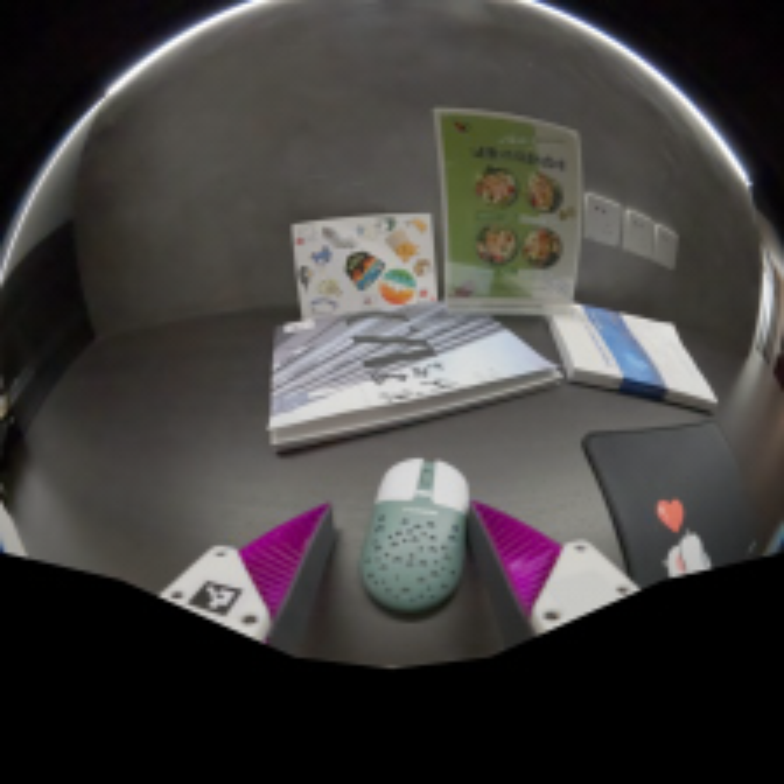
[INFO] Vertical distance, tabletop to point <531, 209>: 7.1 inches
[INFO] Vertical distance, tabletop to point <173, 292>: 2.6 inches
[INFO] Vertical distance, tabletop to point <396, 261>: 3.1 inches
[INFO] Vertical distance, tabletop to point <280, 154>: 10.8 inches
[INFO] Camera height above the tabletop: 7.6 inches
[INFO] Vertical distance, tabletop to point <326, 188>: 7.9 inches
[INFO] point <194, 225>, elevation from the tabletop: 7.3 inches
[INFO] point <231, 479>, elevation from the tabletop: 0.0 inches
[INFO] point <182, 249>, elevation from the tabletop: 5.8 inches
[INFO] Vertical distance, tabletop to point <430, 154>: 9.9 inches
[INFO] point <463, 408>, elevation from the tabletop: 0.0 inches
